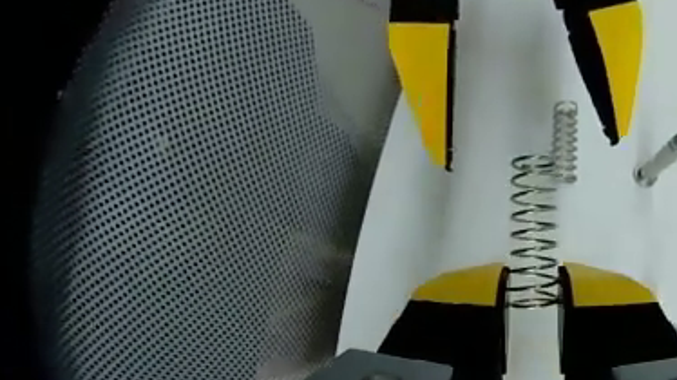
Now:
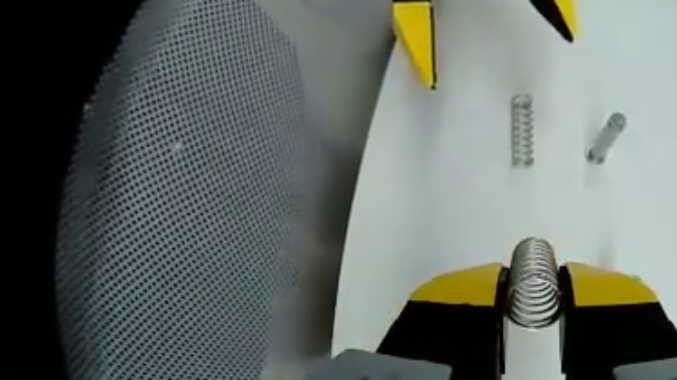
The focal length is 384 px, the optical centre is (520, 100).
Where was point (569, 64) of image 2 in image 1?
hidden
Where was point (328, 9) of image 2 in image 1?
out of view
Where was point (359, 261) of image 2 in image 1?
[371, 276]
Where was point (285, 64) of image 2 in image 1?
[299, 48]
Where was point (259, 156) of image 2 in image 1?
[264, 152]
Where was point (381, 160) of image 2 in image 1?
[403, 163]
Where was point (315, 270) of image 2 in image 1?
[322, 278]
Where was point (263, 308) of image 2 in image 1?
[261, 320]
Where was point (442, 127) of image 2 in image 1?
[475, 130]
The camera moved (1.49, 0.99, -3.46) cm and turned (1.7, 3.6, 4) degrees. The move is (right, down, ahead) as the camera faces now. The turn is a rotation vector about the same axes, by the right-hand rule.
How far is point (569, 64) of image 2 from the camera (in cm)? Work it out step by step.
Same point in image 1: hidden, so can't triangulate
Estimated depth: about 32.1 cm
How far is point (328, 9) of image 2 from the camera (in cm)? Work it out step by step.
Same point in image 1: out of view, so can't triangulate
Estimated depth: about 28.0 cm
